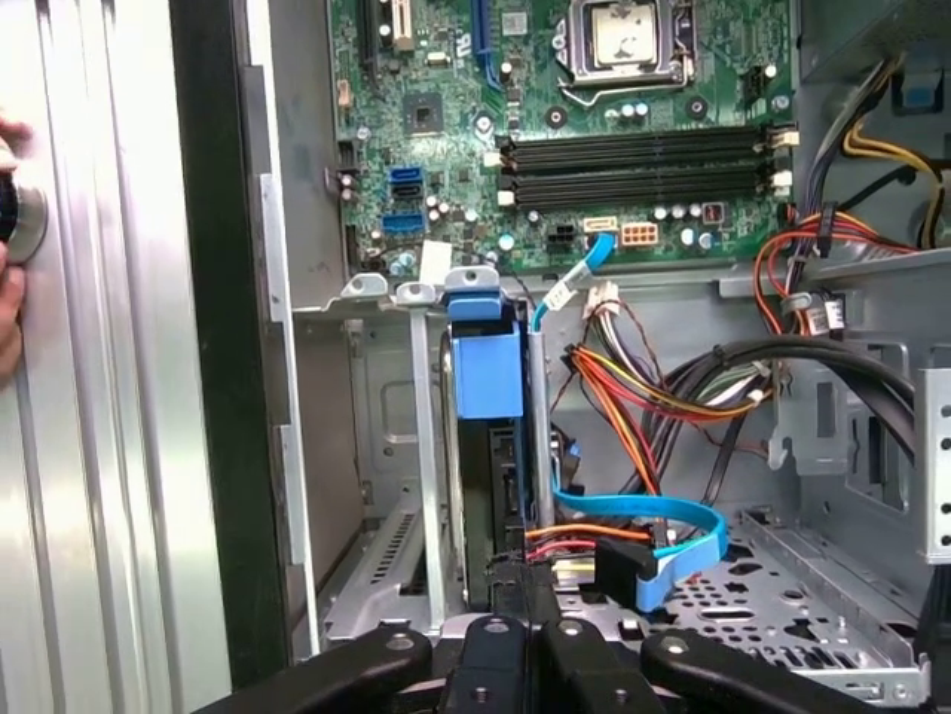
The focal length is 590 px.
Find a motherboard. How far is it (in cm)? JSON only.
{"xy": [513, 130], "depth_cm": 32.4}
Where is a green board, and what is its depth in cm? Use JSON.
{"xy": [740, 33], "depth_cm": 31.4}
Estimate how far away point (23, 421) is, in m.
0.369
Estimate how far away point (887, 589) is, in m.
0.253
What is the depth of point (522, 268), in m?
0.330
